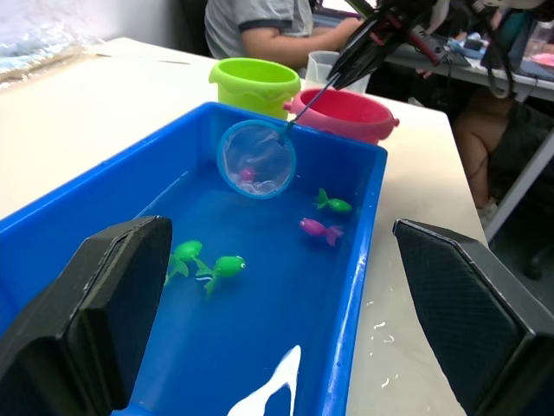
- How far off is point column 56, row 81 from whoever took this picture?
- 534 mm
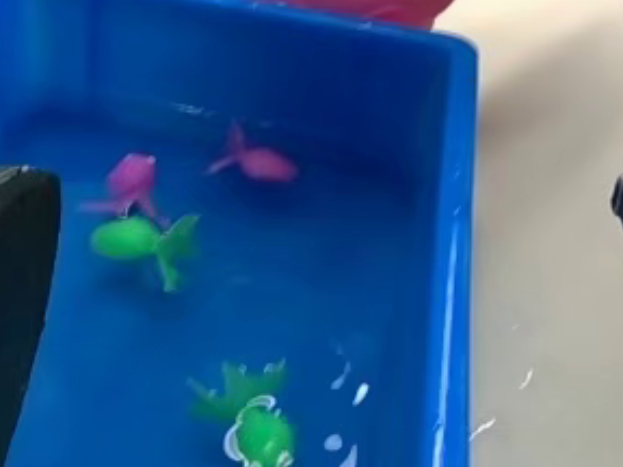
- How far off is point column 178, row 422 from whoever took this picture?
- 246 mm
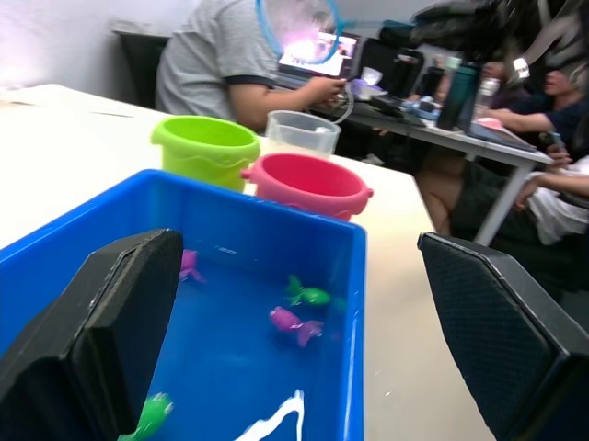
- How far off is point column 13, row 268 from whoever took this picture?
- 183 mm
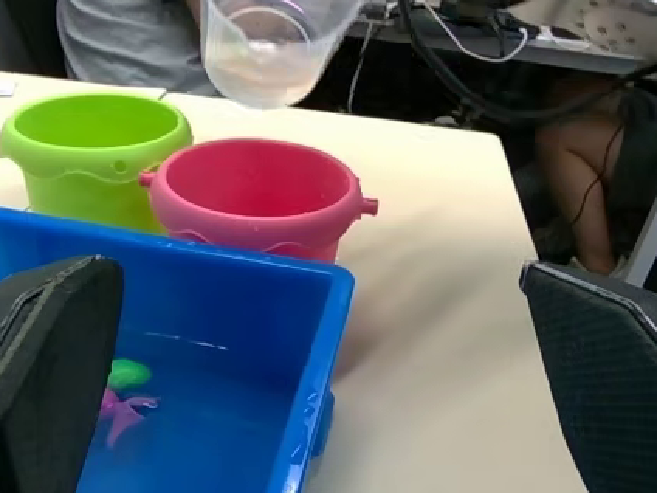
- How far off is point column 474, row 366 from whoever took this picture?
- 341 mm
